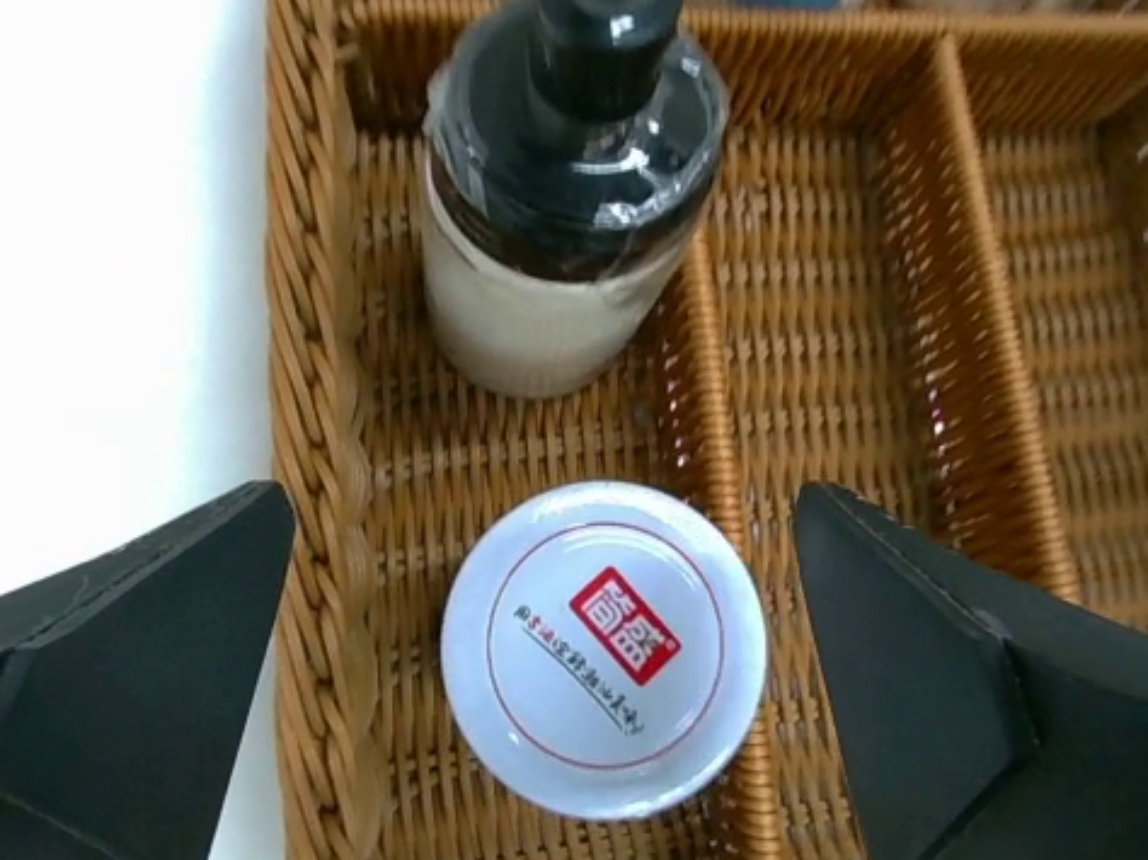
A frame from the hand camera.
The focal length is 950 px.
width of the white-lidded jar in centimeters? Reply in plain English.

That'd be about 6.0 cm.

How far into the scene is the white-lidded jar, counting from the camera in centimeters? Reply in plain English.

17.4 cm from the camera.

